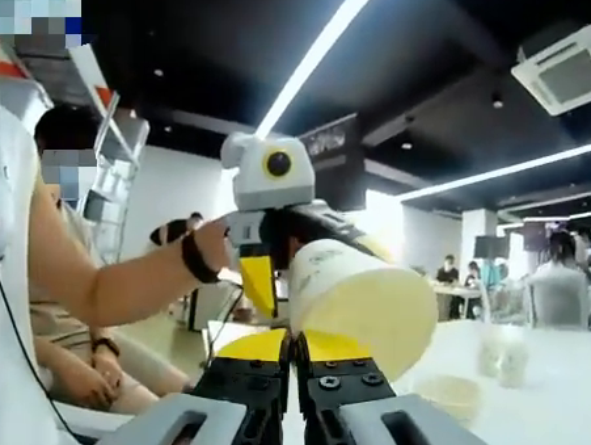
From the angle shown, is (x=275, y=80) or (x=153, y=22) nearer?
(x=153, y=22)

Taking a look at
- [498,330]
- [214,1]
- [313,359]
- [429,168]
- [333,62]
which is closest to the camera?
[313,359]

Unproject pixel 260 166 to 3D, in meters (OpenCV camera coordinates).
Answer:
(-0.031, -0.050, 0.241)

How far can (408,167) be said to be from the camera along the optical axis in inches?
200.16

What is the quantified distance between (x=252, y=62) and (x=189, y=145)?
2714 mm

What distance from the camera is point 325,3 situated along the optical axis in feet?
6.070

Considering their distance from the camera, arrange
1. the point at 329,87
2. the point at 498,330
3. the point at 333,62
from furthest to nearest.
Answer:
the point at 329,87 → the point at 333,62 → the point at 498,330

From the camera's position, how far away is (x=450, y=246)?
240.60 inches

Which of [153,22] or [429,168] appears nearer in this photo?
[153,22]

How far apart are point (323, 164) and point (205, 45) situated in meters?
2.463

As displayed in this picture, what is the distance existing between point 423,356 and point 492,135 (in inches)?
162.66

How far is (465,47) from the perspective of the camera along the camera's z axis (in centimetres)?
197.0

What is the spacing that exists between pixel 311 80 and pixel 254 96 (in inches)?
33.08

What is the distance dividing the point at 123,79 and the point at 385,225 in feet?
18.846

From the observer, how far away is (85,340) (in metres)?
0.565

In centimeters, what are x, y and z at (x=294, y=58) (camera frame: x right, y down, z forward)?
(-0.5, -178.9, 266.0)

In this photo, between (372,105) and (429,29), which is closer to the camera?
(429,29)

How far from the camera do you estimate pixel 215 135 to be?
474.9 cm

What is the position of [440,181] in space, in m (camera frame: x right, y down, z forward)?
(3.119, -0.828, 5.318)

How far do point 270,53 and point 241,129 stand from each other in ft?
5.609

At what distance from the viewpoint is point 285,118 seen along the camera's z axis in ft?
13.537

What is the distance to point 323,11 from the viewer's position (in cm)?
194.6

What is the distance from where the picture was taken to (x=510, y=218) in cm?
532.1
